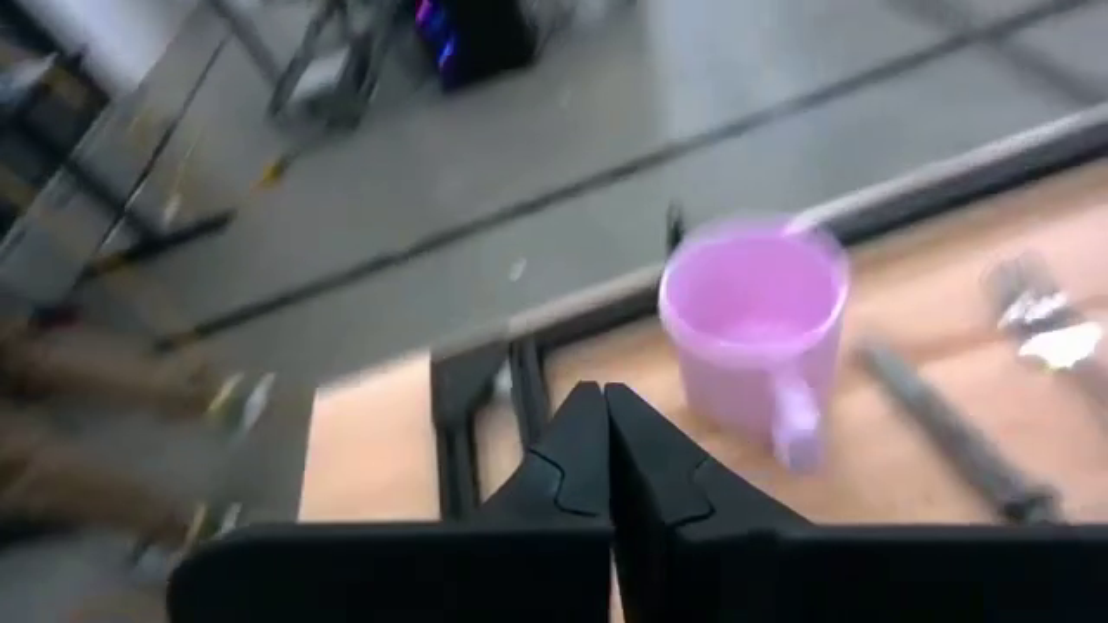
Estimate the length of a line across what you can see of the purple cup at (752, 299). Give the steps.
Actual span ≈ 11.8 cm
Edges: (732, 428), (764, 225)
Span in the image = √((764 − 732)² + (428 − 225)²) = 206 px
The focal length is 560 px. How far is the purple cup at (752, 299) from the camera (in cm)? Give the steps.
Distance from the camera = focal length × actual span ÷ span in the image = 560 × 11.8 ÷ 206 = 32.1 cm
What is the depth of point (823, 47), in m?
2.060
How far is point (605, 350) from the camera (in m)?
0.396
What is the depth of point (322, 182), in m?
2.516
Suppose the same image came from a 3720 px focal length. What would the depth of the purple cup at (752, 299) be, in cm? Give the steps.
Distance from the camera = focal length × actual span ÷ span in the image = 3720 × 11.8 ÷ 206 = 213.1 cm
